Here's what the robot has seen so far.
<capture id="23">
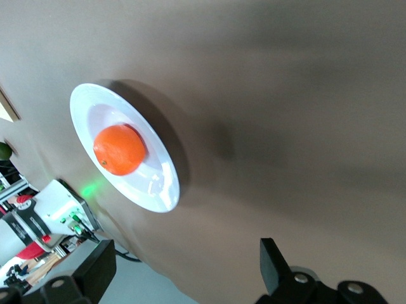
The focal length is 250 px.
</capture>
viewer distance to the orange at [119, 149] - 33.2 centimetres.
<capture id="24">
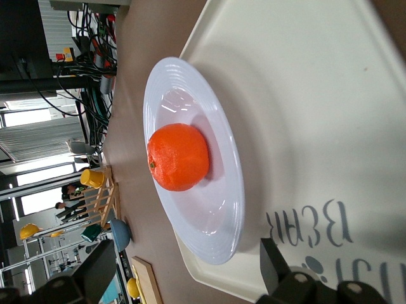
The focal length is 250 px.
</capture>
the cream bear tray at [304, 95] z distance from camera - 15.8 centimetres.
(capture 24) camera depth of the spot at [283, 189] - 19.3 centimetres.
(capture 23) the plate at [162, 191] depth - 37.4 centimetres.
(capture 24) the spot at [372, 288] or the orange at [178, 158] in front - The spot at [372, 288].
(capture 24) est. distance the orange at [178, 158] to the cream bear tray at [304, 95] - 13.1 centimetres.
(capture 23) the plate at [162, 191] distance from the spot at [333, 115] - 26.2 centimetres.
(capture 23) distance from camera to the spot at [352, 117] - 18.1 centimetres.
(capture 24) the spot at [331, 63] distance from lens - 13.8 centimetres.
